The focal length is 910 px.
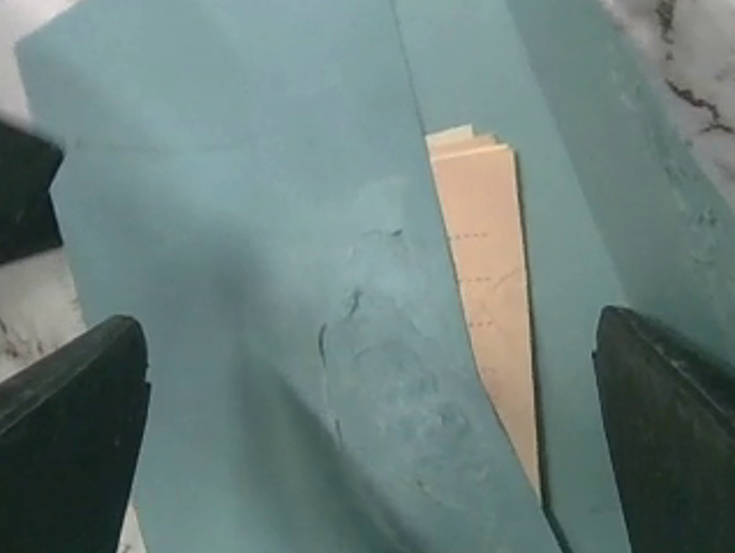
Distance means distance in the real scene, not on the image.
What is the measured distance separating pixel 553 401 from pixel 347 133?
0.206 ft

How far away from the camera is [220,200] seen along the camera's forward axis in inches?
7.39

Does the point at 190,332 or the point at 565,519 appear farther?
the point at 190,332

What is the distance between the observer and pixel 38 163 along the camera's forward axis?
5.35 inches

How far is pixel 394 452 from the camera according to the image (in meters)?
0.166

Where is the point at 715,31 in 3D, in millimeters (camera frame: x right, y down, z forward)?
(57, -40, 145)

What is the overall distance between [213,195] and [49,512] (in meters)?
0.090

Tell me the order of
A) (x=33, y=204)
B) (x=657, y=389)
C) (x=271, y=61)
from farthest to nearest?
(x=271, y=61) > (x=33, y=204) > (x=657, y=389)

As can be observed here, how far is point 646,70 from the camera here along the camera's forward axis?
150 mm

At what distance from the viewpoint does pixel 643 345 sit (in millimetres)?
122

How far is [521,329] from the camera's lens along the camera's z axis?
0.509 feet

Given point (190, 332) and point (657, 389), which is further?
point (190, 332)

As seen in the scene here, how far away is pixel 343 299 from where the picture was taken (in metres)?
0.172

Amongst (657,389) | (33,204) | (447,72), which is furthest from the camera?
(447,72)

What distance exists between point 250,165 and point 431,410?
0.062 meters

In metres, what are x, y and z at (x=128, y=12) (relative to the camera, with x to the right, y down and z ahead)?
(-0.054, -0.060, 0.203)

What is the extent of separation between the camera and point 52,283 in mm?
215

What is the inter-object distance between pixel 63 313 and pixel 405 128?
9.7cm

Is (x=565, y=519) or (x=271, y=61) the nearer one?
(x=565, y=519)

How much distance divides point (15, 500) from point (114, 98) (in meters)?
0.122

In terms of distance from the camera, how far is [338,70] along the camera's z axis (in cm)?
17.4

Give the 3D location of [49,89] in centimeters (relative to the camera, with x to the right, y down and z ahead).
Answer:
(-7.5, -4.5, 21.5)

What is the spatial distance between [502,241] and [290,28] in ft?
0.207
